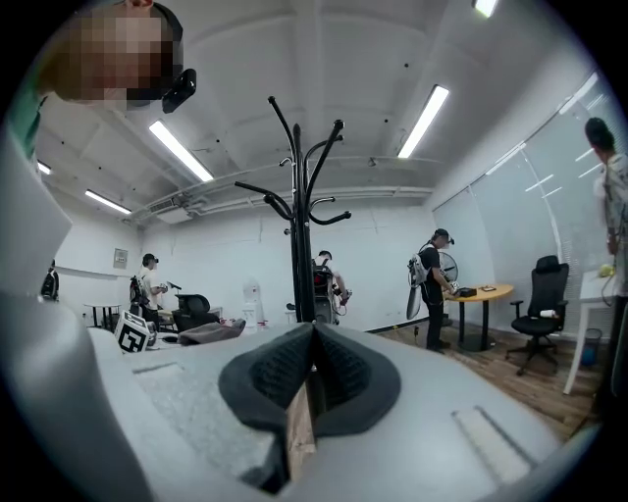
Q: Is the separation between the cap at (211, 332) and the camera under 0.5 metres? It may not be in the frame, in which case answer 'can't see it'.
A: Yes
